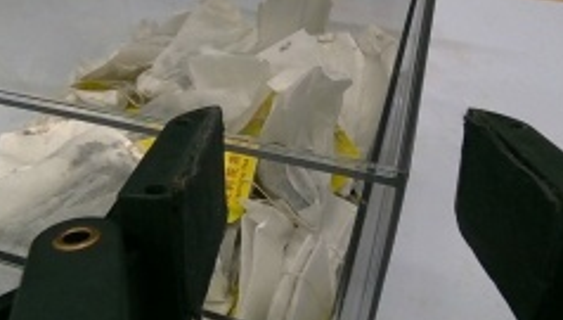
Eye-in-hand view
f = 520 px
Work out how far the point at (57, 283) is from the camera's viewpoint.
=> That's 6.1 cm.
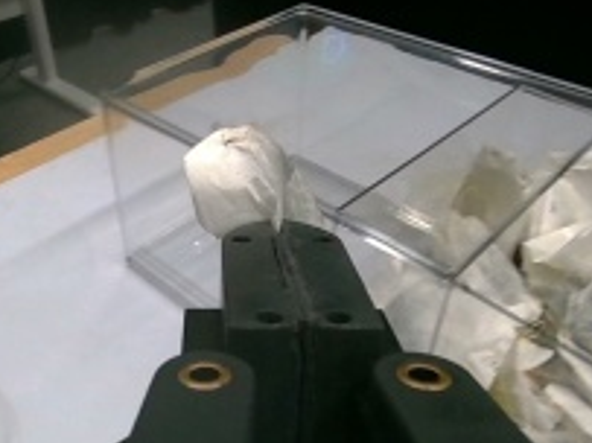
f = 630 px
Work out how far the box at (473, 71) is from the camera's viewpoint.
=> That's 33.2 cm.
